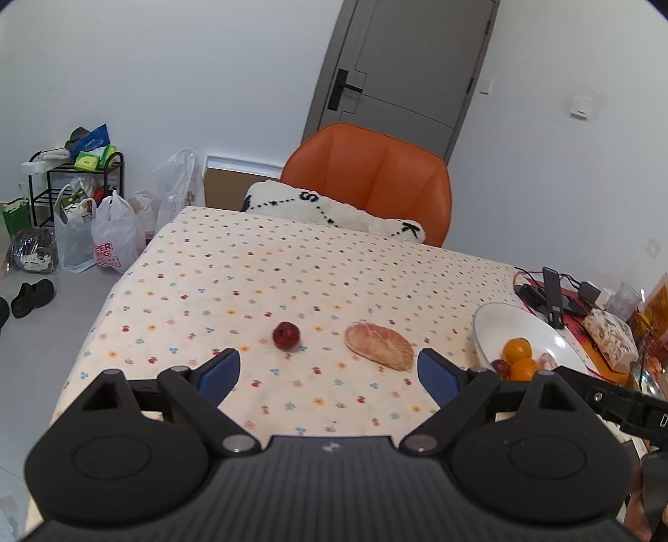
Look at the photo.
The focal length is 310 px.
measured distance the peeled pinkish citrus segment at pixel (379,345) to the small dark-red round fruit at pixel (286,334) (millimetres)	90
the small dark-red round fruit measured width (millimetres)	24
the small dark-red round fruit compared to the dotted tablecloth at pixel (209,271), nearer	small dark-red round fruit
